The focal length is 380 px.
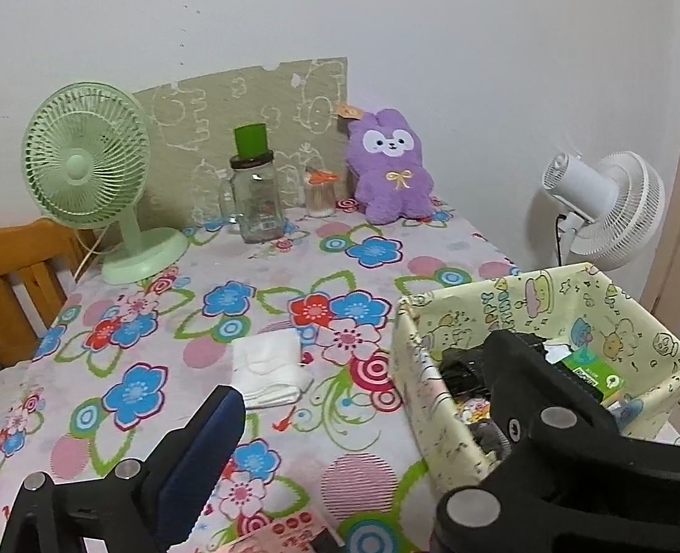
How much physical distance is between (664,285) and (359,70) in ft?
3.878

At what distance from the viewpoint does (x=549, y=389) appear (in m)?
0.071

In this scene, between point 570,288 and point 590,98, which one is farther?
point 590,98

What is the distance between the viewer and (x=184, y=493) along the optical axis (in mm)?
77

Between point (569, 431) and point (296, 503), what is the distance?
0.249 metres

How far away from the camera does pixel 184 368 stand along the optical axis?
1.244 ft

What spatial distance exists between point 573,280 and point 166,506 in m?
0.345

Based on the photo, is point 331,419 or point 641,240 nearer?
point 331,419

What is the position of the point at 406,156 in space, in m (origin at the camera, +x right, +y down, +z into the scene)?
(0.109, -0.206, 0.619)

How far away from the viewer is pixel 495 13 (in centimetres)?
59.6

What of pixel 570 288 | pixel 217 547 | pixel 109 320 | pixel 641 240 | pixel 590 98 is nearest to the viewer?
pixel 217 547

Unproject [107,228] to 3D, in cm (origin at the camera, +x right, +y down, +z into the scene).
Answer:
(-48.5, -9.9, 67.8)

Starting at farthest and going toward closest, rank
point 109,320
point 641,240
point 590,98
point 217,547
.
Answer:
point 590,98 > point 641,240 > point 109,320 > point 217,547

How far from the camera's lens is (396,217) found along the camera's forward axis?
630 millimetres

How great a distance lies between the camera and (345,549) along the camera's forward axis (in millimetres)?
210

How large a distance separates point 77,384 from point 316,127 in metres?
0.578

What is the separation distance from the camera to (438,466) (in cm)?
21.2

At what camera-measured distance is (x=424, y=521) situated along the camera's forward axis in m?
0.221

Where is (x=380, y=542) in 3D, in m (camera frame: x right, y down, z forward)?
(0.021, 0.180, 0.211)

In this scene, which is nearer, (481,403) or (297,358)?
(481,403)

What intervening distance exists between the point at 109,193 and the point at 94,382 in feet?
0.817

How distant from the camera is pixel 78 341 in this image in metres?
0.435

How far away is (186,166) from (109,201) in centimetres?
23.1
